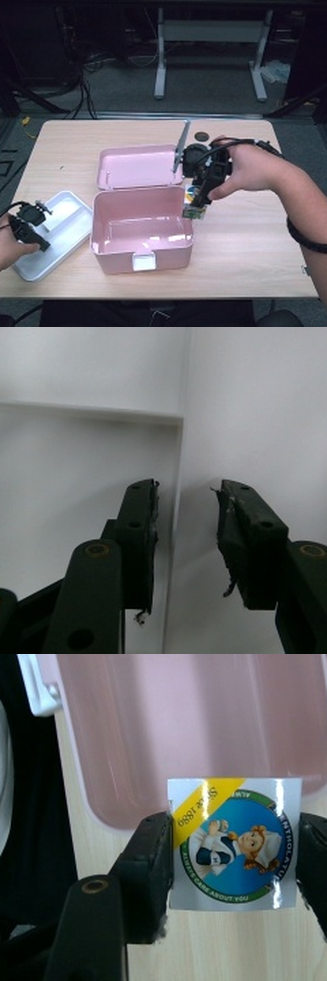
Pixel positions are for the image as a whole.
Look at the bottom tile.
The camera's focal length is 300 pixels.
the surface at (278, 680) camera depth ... 25.7 centimeters.
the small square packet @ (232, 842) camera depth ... 9.8 centimeters.
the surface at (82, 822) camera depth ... 31.2 centimeters.
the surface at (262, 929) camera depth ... 31.0 centimeters.
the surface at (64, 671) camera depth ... 17.6 centimeters.
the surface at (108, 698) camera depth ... 29.1 centimeters.
